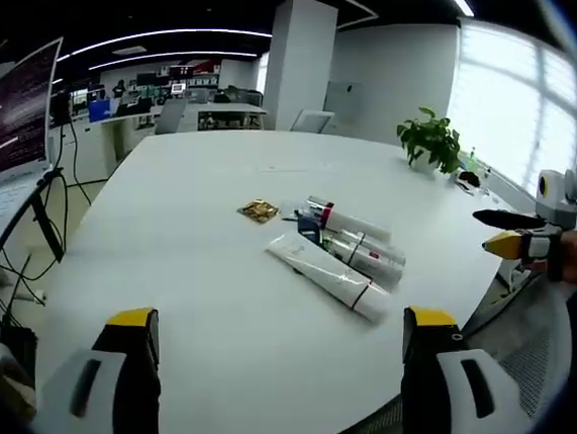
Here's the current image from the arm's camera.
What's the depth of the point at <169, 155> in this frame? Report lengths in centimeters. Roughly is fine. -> Approx. 63cm.
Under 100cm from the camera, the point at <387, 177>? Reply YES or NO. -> YES.
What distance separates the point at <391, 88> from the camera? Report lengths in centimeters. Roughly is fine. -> Approx. 238cm.
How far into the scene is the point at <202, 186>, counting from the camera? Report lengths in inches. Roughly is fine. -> Approx. 18in.
